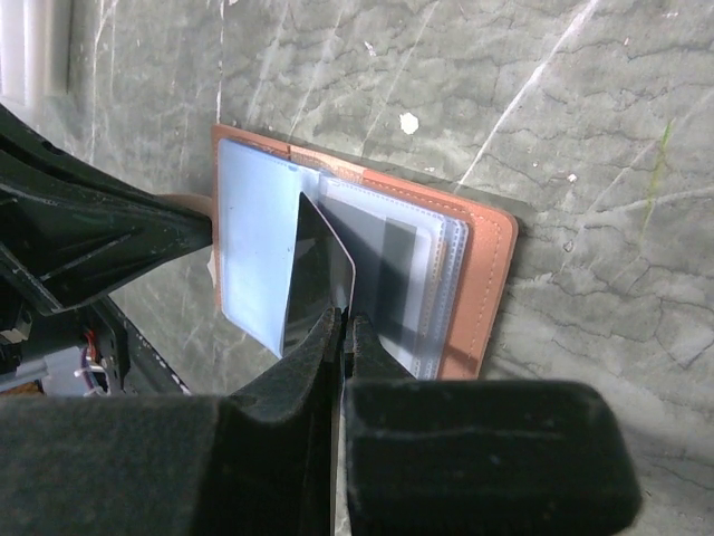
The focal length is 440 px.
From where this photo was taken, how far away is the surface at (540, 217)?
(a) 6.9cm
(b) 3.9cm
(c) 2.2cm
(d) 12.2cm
d

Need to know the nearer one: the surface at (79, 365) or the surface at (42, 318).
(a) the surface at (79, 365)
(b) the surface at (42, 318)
b

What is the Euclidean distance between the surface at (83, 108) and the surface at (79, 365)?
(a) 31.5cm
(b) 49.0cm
a

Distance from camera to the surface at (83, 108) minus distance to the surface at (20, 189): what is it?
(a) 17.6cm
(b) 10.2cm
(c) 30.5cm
a

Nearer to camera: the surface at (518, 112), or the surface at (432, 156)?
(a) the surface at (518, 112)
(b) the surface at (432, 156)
a

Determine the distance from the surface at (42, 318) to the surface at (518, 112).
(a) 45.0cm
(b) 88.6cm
a

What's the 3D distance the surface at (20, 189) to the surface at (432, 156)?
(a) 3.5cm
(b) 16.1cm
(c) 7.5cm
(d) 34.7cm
b

